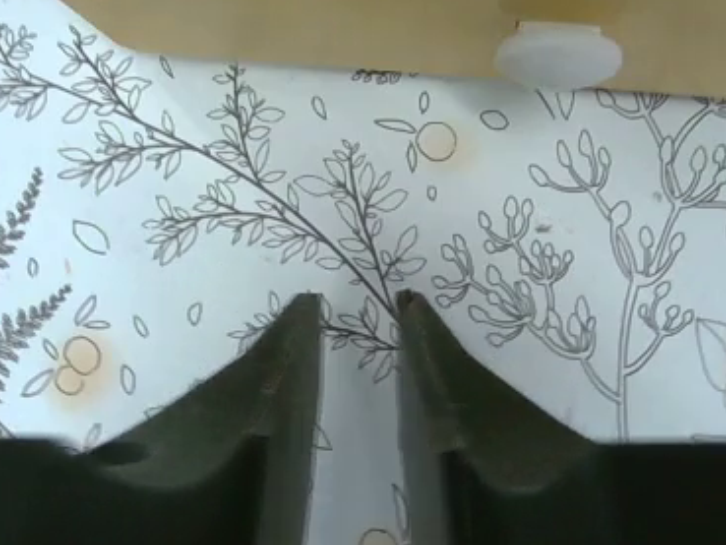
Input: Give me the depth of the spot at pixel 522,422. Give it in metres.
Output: 0.086
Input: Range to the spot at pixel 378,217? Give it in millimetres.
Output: 173
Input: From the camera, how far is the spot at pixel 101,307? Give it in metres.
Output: 0.177
